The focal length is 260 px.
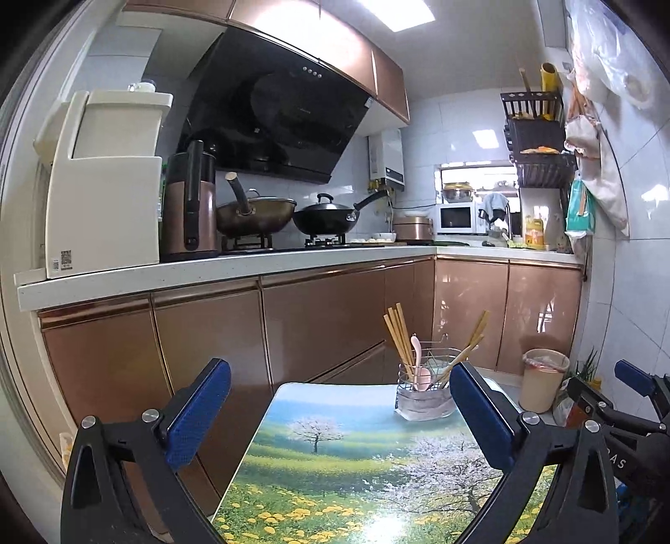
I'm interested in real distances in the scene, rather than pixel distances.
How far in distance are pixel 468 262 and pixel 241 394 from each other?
4.236 ft

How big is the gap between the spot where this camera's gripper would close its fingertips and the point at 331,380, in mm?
735

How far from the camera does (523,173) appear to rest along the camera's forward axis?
113.8cm

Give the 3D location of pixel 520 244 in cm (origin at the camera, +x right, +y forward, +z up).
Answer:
(119.4, 139.1, 26.8)

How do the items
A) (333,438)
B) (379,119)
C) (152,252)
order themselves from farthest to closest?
(379,119)
(333,438)
(152,252)

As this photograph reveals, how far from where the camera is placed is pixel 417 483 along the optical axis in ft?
1.027

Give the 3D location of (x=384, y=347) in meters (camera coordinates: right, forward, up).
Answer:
(0.187, 1.063, -0.267)

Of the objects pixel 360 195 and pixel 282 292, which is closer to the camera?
pixel 282 292

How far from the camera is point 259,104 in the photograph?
783 millimetres

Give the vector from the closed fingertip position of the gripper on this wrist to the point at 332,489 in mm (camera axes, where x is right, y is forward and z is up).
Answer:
(-12, 184, -289)

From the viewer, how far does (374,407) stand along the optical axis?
544 mm

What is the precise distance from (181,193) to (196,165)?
0.232 feet

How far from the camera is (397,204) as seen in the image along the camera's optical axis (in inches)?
82.49

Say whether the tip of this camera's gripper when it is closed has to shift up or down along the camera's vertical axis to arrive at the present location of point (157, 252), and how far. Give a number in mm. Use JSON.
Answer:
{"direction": "up", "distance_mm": 97}

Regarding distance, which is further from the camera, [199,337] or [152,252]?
[199,337]

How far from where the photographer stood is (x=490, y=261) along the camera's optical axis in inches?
48.61

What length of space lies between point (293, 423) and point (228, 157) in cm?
103.6

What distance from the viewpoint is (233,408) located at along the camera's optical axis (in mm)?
540

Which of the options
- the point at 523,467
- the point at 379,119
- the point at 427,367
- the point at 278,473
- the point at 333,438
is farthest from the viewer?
the point at 379,119

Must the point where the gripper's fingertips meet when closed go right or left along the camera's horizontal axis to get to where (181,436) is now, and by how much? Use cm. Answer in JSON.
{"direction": "left", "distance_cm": 5.3}

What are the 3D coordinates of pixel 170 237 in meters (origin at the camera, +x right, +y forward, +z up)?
(-0.373, 0.470, 0.105)

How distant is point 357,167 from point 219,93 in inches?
47.19

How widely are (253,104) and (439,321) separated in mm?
1491

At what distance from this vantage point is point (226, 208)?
2.374 feet

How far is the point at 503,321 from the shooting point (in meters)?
1.223

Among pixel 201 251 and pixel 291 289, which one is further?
pixel 291 289

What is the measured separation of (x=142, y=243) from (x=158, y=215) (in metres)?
0.062
